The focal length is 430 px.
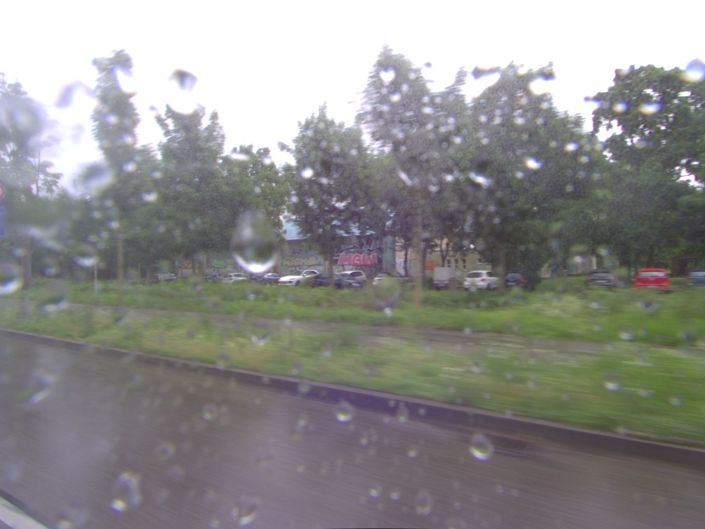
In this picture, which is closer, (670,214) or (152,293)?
(152,293)

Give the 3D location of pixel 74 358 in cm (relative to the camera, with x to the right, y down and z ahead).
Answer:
(-497, 163, 800)

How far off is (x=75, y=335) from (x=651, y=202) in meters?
41.0

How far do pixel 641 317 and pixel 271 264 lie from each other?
48592mm

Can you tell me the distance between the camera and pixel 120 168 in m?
11.0

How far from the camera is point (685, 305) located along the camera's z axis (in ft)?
30.7

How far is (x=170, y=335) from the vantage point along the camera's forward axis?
8879mm

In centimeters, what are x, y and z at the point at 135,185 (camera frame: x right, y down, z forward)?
(-528, -185, 1089)

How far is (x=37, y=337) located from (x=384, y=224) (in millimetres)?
29951

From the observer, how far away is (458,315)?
11.1 meters

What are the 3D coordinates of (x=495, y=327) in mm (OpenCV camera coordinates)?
(3397, 1435, 10119)

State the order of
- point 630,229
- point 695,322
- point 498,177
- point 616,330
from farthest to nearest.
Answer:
1. point 630,229
2. point 498,177
3. point 616,330
4. point 695,322

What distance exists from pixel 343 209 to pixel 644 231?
829 inches

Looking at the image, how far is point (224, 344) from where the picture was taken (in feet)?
26.0

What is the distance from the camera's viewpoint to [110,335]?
30.7 feet

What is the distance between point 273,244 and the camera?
44525 millimetres

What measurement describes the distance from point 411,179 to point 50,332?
990 centimetres

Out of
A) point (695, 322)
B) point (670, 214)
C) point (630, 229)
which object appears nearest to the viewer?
point (695, 322)

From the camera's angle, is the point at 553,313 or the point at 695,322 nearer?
the point at 695,322

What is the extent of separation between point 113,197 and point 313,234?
42.2ft

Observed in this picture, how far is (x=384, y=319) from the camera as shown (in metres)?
12.0

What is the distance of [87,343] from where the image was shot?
926 cm

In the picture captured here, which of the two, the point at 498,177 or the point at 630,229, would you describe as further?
the point at 630,229
